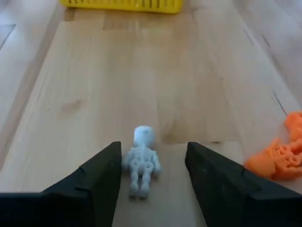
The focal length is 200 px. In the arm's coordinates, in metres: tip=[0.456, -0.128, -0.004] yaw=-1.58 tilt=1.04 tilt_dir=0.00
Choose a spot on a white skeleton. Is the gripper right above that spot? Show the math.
White skeleton: at (142, 162)
Going straight down, the gripper lands at: (155, 151)
Offset right in the image ≈ -0.008 m
Offset up in the image ≈ -0.008 m
Image right, in the arm's axes = (cos(yaw), sin(yaw)) = (cos(-1.58), sin(-1.58)) = (-0.009, -1.000)
Image up, in the arm's axes = (-sin(yaw), cos(yaw)) = (1.000, -0.009)
Move = offset right · image right + offset up · image up = -0.008 · (-0.009, -1.000) + (-0.008) · (1.000, -0.009) = (-0.008, 0.008) m
Goal = tip + move = (0.456, -0.128) + (-0.008, 0.008) = (0.448, -0.120) m
Distance to move = √((-0.008)² + 0.008²) = 0.011 m
Lined up (within 0.02 m)? 0.011 < 0.02, so yes
